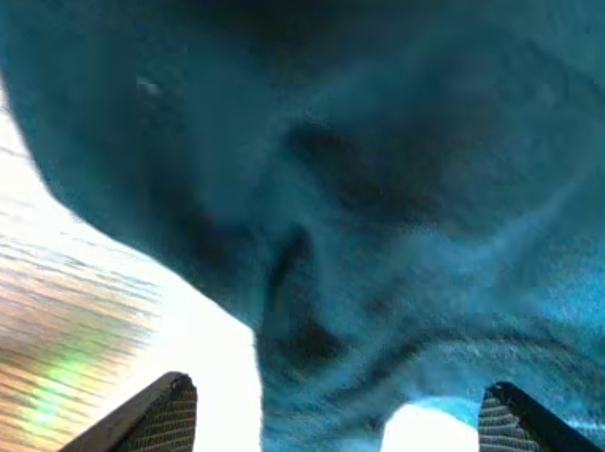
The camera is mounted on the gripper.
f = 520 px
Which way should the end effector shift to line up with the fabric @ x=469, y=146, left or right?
right
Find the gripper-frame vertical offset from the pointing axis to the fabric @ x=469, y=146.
up by 4.6 centimeters
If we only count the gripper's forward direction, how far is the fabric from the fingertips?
approximately 0.9 centimeters
